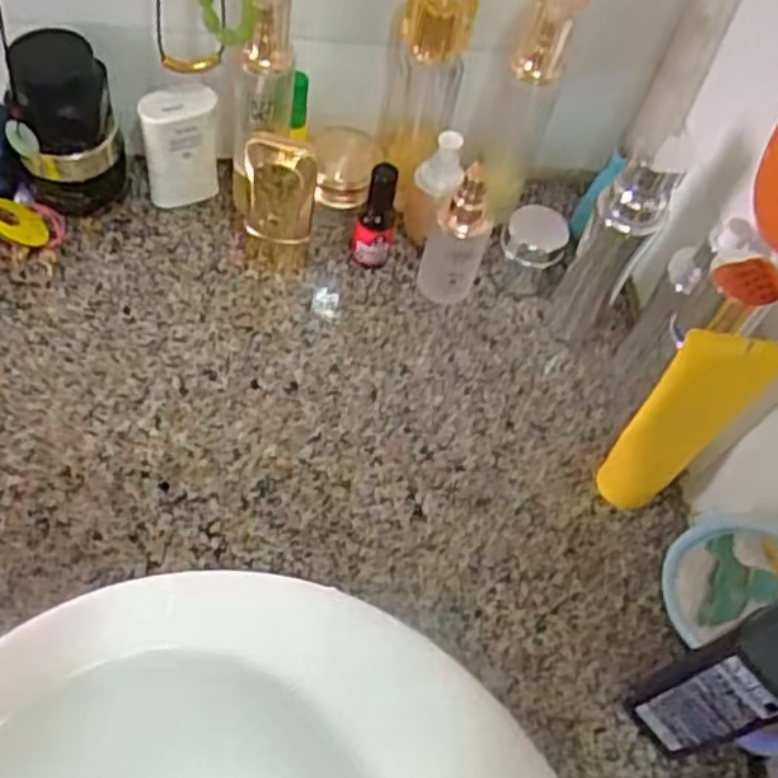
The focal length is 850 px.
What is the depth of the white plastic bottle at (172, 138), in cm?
65.3
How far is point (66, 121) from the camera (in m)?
0.60
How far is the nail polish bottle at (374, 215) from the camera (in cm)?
63.6
